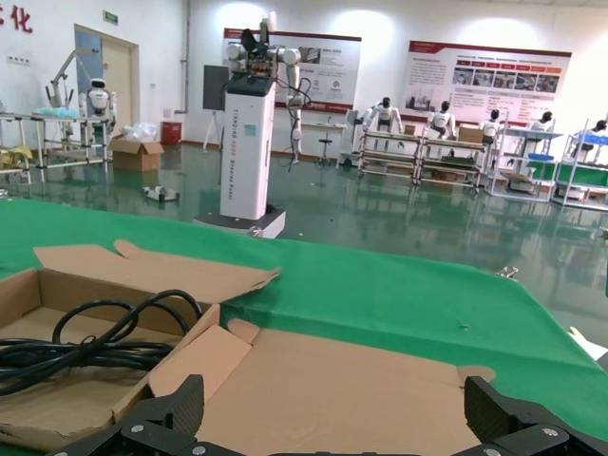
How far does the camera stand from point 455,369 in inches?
17.31

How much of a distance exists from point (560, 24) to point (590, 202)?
2780 mm

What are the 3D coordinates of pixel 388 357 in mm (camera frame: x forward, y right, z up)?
(446, 99, -153)

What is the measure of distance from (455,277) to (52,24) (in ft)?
20.30

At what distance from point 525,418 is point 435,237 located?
3.71 meters

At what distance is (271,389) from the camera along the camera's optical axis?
0.35 metres

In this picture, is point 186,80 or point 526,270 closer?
point 526,270

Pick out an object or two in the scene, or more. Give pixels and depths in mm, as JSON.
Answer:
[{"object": "lid", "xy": [361, 381], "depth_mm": 393}]

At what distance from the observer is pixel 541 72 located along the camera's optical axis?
5.80 m

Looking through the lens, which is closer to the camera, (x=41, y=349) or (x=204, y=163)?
(x=41, y=349)

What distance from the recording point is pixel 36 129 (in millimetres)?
4372

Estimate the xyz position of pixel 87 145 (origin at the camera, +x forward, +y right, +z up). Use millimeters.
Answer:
(4892, -2893, 1121)

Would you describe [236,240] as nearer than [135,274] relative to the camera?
No

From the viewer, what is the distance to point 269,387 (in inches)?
14.05

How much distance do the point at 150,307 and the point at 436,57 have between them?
22.009 ft

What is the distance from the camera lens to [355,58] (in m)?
6.18

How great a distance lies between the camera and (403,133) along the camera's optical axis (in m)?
6.13

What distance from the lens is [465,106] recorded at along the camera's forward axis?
6.14 meters
